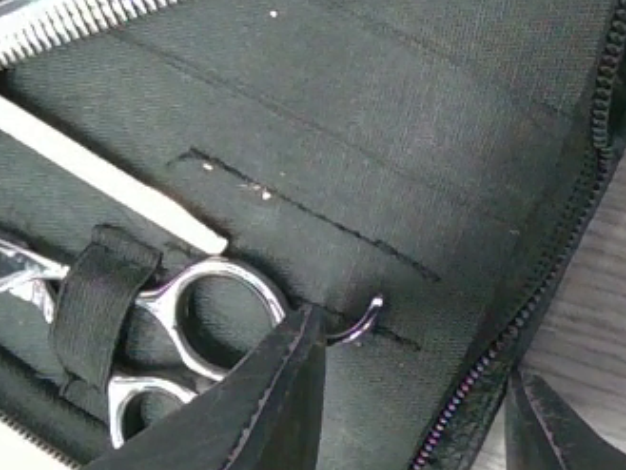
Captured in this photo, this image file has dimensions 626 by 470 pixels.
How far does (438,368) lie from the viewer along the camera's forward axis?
0.150 m

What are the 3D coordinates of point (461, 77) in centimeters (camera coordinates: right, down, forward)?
(2.5, -2.6, 13.5)

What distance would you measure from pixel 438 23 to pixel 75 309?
0.099 meters

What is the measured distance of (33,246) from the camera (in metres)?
0.192

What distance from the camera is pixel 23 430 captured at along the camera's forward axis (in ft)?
0.666

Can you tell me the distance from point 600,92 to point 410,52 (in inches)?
1.28

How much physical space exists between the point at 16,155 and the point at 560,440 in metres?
0.135

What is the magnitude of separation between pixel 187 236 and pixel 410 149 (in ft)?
0.171

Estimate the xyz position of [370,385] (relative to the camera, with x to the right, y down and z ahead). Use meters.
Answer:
(0.011, 0.029, 0.158)

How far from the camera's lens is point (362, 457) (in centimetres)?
16.4

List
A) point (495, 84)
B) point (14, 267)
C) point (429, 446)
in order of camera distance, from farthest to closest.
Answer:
point (14, 267)
point (429, 446)
point (495, 84)

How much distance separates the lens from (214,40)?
0.519 feet

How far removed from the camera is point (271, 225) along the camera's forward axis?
0.162 metres

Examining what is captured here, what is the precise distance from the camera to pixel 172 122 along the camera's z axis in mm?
168

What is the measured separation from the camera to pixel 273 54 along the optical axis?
152 millimetres

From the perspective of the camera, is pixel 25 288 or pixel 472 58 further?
pixel 25 288

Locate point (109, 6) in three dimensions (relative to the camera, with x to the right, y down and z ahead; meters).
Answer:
(-0.037, -0.043, 0.166)

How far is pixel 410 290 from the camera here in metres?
0.149

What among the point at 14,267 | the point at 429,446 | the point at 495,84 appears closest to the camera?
the point at 495,84

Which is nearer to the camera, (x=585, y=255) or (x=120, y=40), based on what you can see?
(x=585, y=255)

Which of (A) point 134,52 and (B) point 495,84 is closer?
(B) point 495,84

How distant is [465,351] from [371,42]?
5.6cm
